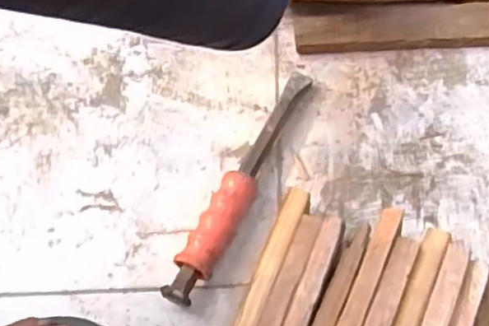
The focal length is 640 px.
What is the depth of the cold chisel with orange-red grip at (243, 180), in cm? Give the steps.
Endpoints: (306, 76), (172, 302)
Physical size ≈ 22.5 cm
Apparent size = √((306 − 172)² + (302 − 76)²) = 263 px
Depth = focal length × physical size ÷ apparent size = 640 × 22.5 ÷ 263 = 54.8 cm
